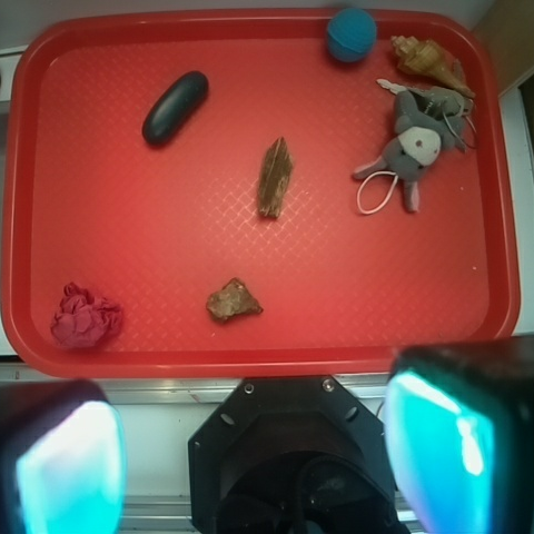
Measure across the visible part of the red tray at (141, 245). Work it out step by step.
True size ≈ 41.2 cm
Edge pixels: (5, 194), (510, 194)
Size in pixels = 510 - 5 = 505 px
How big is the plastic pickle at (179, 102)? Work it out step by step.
True size ≈ 7.3 cm
Edge pixels: (145, 142), (203, 74)
Size in pixels = sqrt((203 - 145)^2 + (142 - 74)^2) = 89 px
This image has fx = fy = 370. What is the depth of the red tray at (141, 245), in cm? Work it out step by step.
Distance from the camera = focal length * true size / size in pixels = 370 * 41.2 / 505 = 30.2 cm
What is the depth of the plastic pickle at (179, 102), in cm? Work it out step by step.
Distance from the camera = focal length * true size / size in pixels = 370 * 7.3 / 89 = 30.3 cm
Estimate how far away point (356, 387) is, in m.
0.285
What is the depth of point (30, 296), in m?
0.291
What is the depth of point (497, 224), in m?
0.294
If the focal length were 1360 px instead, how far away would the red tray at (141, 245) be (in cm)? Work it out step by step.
Distance from the camera = focal length * true size / size in pixels = 1360 * 41.2 / 505 = 111.0 cm
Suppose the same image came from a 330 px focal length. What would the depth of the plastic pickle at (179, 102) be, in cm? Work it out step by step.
Distance from the camera = focal length * true size / size in pixels = 330 * 7.3 / 89 = 27.1 cm
